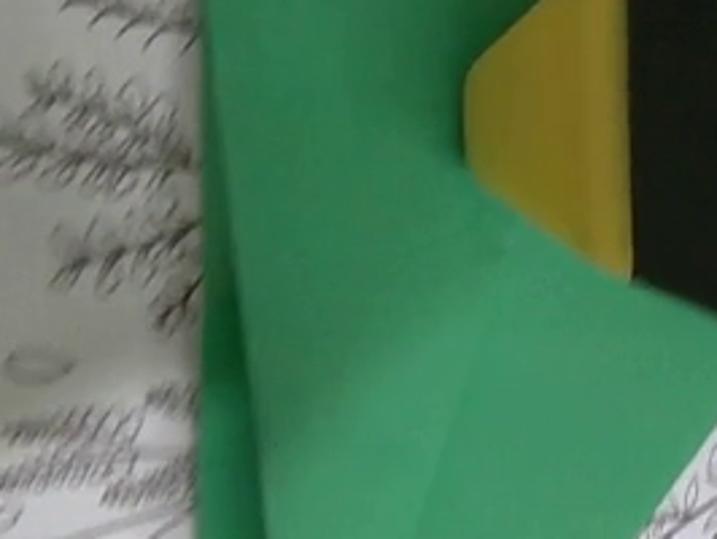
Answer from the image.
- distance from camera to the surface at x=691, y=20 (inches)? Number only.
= 4.0
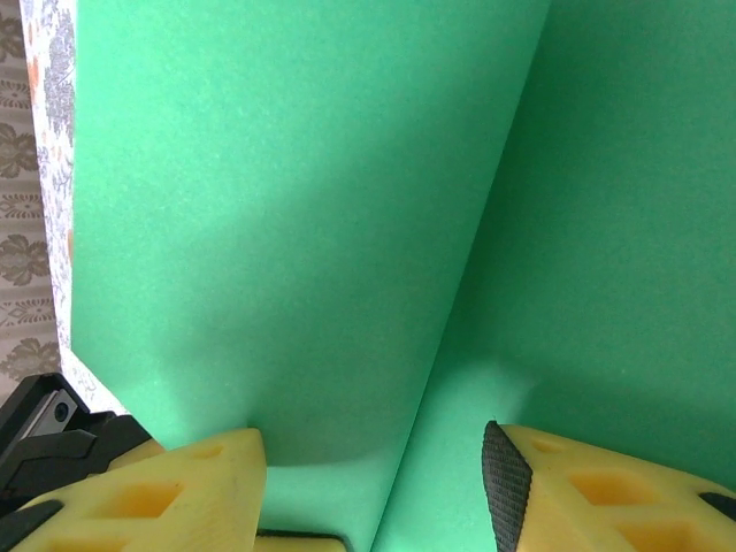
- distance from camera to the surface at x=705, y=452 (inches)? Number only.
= 2.8
